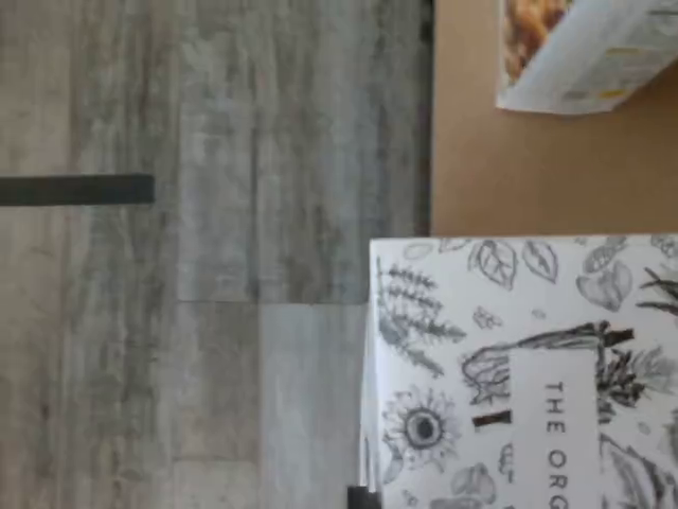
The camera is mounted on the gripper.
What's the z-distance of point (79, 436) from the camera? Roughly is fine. Depth: 40 centimetres.
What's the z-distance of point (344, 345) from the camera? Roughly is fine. Depth: 40 centimetres.
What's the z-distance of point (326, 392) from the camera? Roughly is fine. Depth: 40 centimetres.
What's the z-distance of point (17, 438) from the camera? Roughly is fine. Depth: 40 centimetres.
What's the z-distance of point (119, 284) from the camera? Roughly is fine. Depth: 40 centimetres.
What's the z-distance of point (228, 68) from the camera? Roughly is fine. Depth: 41 centimetres.
